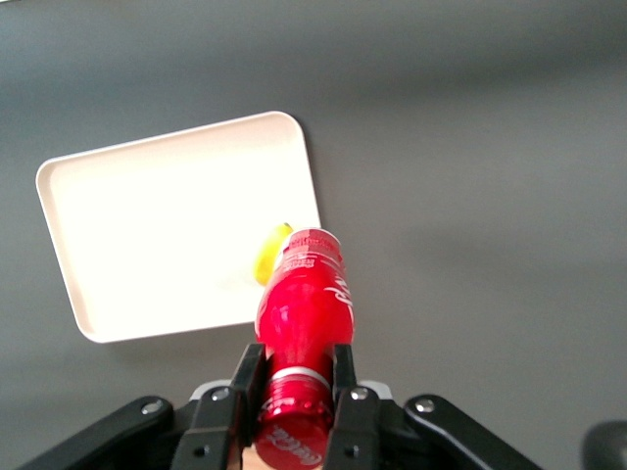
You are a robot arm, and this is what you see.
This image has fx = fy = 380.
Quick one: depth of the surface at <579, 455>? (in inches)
20 inches.
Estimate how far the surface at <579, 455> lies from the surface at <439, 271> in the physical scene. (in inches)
13 inches.
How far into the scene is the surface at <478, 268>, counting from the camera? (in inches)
19 inches.
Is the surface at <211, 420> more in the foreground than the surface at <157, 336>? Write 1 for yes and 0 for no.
1
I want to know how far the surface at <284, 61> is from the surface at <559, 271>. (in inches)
17 inches.
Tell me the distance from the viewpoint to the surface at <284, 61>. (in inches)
18 inches.
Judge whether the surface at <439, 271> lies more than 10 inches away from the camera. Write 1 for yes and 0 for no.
1
